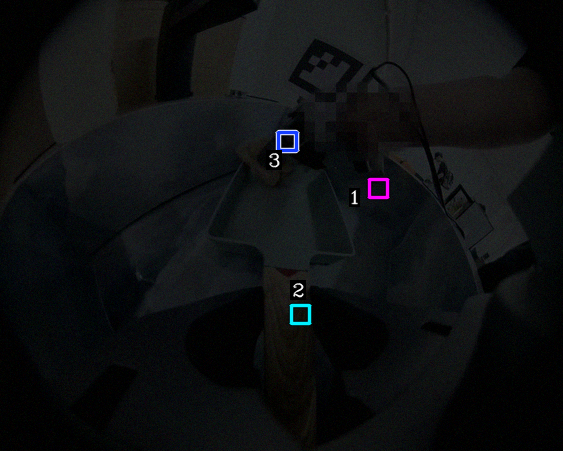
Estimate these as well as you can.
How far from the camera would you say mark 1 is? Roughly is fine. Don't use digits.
twenty-two centimetres
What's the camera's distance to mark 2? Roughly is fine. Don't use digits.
eight centimetres
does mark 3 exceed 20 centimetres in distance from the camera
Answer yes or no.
no
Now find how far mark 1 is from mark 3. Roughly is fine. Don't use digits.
nineteen centimetres
